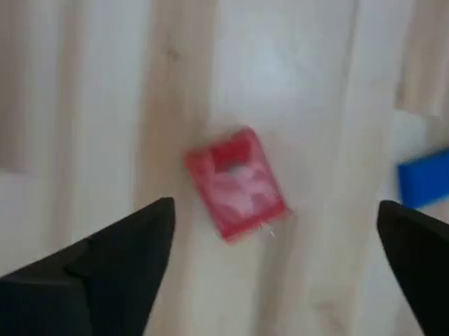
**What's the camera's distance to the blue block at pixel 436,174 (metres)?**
0.245 meters, roughly.

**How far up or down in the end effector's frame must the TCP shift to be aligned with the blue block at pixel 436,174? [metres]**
Move 0.042 meters down.

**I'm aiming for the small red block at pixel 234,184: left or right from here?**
Left.

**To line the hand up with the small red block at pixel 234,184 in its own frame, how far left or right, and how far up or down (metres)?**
Move 0.019 meters left and 0.026 meters down.

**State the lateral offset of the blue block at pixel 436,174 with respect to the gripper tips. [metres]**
0.131 meters right, roughly.

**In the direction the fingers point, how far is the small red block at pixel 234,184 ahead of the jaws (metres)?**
Approx. 0.077 meters.

